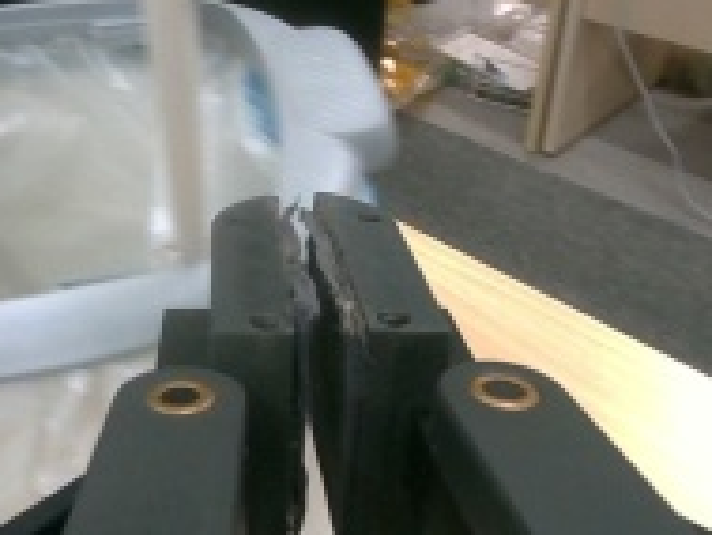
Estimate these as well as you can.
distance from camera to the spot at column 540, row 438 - 7.0 cm
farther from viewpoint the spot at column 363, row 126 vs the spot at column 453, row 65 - The spot at column 453, row 65
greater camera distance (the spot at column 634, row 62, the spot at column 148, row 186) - The spot at column 634, row 62
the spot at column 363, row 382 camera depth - 8.1 cm
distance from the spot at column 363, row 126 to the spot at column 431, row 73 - 193.0 cm
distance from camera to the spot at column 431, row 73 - 207.5 cm
